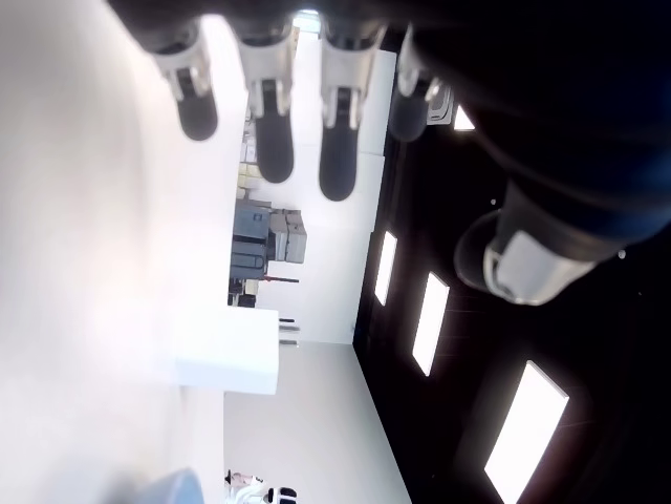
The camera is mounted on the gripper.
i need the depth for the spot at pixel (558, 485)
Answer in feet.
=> 4.8 feet
